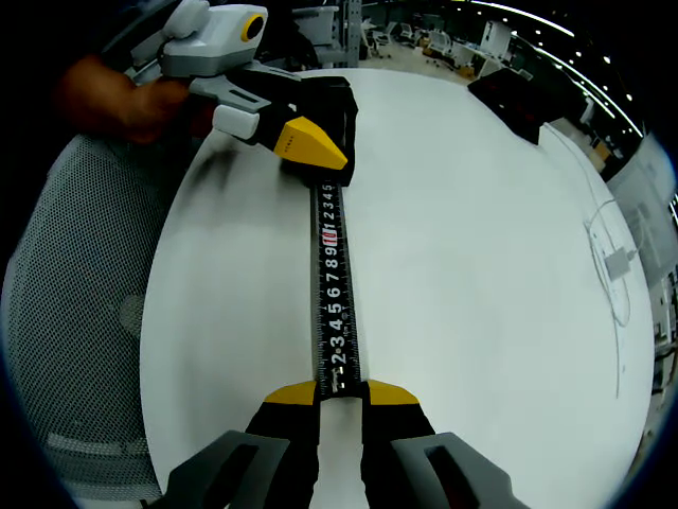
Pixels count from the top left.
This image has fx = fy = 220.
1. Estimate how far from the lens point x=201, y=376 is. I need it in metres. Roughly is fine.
0.12 metres
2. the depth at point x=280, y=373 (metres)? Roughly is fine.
0.13 metres
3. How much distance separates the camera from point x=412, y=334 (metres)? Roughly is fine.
0.13 metres
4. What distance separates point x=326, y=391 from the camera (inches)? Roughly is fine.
4 inches
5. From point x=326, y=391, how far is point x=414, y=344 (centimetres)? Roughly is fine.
6 centimetres
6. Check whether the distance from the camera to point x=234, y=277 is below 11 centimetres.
no
